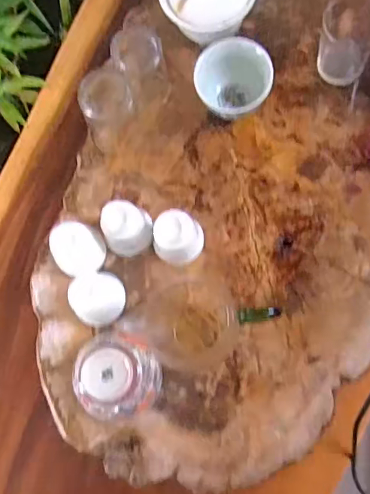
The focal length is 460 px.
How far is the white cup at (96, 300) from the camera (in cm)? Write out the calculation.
Opposite edges: (67, 299), (126, 299)
Actual span ≈ 5.7 cm
Apparent span = 126 − 67 = 59 px
Depth = focal length × actual span / apparent span = 460 × 5.7 / 59 = 44.4 cm
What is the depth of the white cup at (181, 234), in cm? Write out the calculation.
Opposite edges: (178, 209), (178, 266)
Actual span ≈ 5.6 cm
Apparent span = 266 − 209 = 57 px
Depth = focal length × actual span / apparent span = 460 × 5.6 / 57 = 45.2 cm
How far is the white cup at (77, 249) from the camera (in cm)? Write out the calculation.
Opposite edges: (48, 248), (106, 248)
Actual span ≈ 5.7 cm
Apparent span = 106 − 48 = 58 px
Depth = focal length × actual span / apparent span = 460 × 5.7 / 58 = 45.2 cm
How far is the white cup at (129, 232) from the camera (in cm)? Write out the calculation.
Opposite edges: (125, 200), (125, 257)
Actual span ≈ 5.7 cm
Apparent span = 257 − 200 = 57 px
Depth = focal length × actual span / apparent span = 460 × 5.7 / 57 = 46.0 cm
